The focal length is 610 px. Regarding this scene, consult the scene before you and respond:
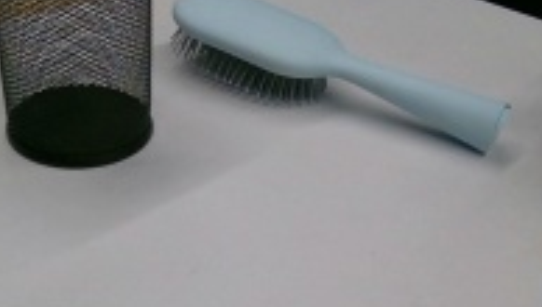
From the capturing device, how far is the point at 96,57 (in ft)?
0.938

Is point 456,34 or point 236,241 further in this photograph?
point 456,34

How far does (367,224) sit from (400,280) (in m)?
0.039

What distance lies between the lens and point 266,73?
17.09 inches

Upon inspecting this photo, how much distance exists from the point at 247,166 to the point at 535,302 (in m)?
0.156

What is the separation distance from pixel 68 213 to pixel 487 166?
9.50 inches

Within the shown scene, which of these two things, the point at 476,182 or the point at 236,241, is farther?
the point at 476,182

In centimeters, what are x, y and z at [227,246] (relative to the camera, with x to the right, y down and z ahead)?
(-2.1, 4.4, 27.9)

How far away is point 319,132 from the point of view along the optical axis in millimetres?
379

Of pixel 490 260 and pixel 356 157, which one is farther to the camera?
pixel 356 157

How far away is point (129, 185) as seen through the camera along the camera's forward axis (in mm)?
309

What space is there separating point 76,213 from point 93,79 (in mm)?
66

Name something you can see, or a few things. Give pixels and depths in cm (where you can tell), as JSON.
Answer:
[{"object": "light blue hairbrush", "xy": [294, 46], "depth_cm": 38.6}, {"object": "black mesh cup", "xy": [71, 40]}]

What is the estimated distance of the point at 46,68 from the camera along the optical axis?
0.284 meters

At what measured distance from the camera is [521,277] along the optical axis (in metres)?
0.289

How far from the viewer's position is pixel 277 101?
40.5 cm

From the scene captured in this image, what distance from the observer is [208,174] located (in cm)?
32.6

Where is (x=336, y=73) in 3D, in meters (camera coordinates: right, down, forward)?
(0.039, -0.049, 0.387)
